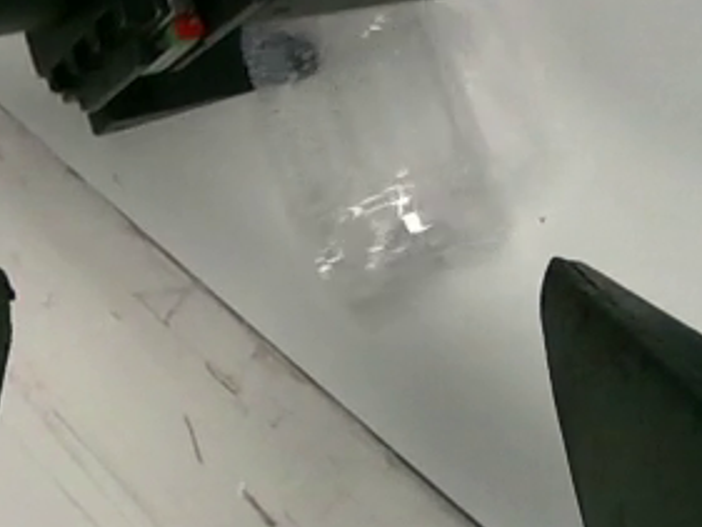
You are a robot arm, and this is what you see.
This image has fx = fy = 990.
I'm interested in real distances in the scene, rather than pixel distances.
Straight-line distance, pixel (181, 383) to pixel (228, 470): 1.5 in.
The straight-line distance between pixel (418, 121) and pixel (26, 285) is 7.6 in.
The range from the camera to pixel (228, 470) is 14.7 in.
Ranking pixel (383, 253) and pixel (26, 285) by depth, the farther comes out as pixel (26, 285).
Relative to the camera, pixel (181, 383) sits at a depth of 15.1 in.
